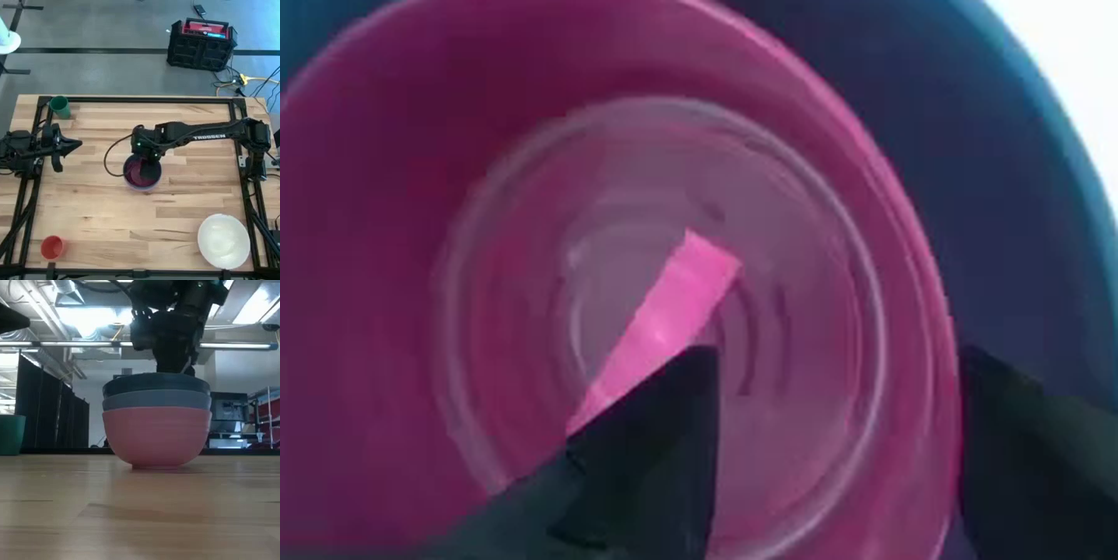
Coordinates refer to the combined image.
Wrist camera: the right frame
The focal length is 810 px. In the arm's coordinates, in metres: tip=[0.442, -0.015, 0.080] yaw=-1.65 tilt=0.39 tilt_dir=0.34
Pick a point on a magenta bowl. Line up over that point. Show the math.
Magenta bowl: pixel (554, 285)
Going straight down, the gripper lands at: (868, 322)
Error right in the picture ≈ -0.060 m
Error up in the picture ≈ 0.011 m
Picture right, in the arm's axes = (cos(yaw), sin(yaw)) = (cos(-1.65), sin(-1.65)) = (-0.079, -0.997)
Picture up, in the arm's axes = (-sin(yaw), cos(yaw)) = (0.997, -0.079)
Move = error right × picture right + error up × picture up = -0.060 × (-0.079, -0.997) + 0.011 × (0.997, -0.079) = (0.016, 0.059) m
Target = tip + move = (0.442, -0.015) + (0.016, 0.059) = (0.458, 0.044) m
Distance to move = √(0.016² + 0.059²) = 0.061 m
Lined up before moving (within 0.02 m)? 0.061 ≥ 0.02, so no
